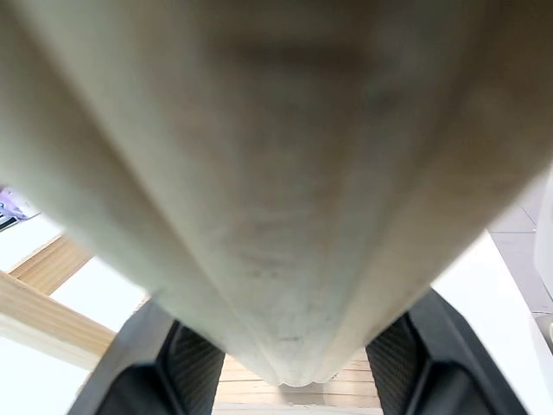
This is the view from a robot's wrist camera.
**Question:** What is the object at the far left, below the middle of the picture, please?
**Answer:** Light wooden bars.

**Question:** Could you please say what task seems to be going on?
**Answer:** The gripper seems to be handling a long, pale, grooved object near a wooden structure.

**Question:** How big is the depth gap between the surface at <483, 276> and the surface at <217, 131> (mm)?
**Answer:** The surface at <483, 276> is farther by 209 mm.

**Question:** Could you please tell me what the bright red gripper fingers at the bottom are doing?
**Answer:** The gripper fingers are black, not red.

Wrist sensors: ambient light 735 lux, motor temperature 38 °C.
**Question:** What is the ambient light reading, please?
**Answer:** 735 lux.

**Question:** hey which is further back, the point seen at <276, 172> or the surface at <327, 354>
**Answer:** The surface at <327, 354> is more distant.

